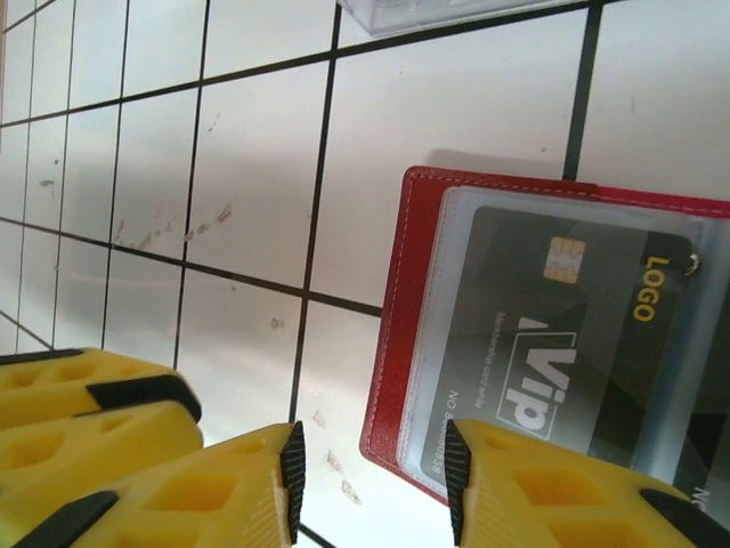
What's the additional depth of pixel x=427, y=147 compared with pixel x=578, y=464?
Options: 20mm | 87mm | 41mm
Answer: 87mm
What's the additional depth of pixel x=567, y=421 compared with pixel x=532, y=472?
Options: 77mm | 47mm | 124mm | 201mm
Answer: 47mm
What's the additional depth of pixel x=611, y=134 compared with pixel x=581, y=491?
Options: 38mm | 27mm | 54mm | 19mm
Answer: 54mm
depth from camera for pixel x=274, y=435
Options: 82mm | 167mm | 40mm
Answer: 82mm
